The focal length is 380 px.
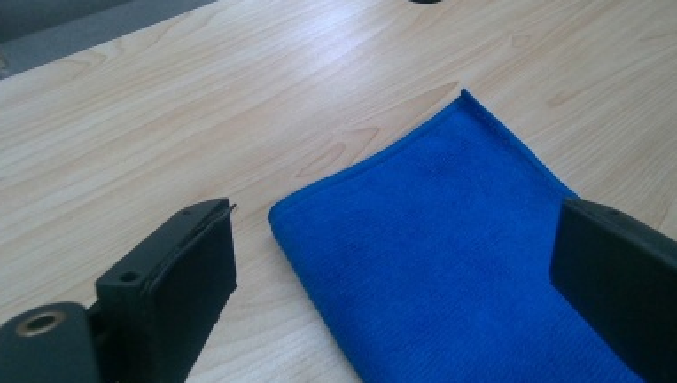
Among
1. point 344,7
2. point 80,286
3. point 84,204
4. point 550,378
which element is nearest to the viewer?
point 550,378

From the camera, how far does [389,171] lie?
0.691 feet

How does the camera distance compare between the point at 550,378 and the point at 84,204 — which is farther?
the point at 84,204

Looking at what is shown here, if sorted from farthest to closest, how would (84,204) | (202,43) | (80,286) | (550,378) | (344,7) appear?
(344,7) > (202,43) > (84,204) > (80,286) > (550,378)

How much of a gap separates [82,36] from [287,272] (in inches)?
54.64

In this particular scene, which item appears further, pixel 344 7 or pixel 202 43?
pixel 344 7

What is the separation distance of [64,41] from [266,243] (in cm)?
137.8

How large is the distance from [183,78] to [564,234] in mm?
258

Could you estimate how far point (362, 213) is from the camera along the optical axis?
0.649 ft

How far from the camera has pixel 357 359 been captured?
0.532 feet

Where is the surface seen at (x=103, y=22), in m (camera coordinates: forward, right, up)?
(1.255, -0.758, 0.547)

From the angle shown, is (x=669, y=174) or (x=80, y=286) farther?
(x=669, y=174)

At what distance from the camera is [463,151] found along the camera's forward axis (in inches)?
8.54

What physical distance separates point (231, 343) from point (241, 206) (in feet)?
0.24

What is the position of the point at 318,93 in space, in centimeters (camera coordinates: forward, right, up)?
(26.1, -1.4, 6.7)

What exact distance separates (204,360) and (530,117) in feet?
0.78

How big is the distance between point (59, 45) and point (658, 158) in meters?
1.49

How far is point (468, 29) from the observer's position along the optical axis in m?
0.30

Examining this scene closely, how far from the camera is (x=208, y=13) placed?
0.31 meters

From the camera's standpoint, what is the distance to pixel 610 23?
30.2cm

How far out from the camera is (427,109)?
0.829ft

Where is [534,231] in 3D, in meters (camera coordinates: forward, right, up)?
(0.198, 0.103, -0.021)

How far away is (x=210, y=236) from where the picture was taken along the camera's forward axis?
0.272 feet
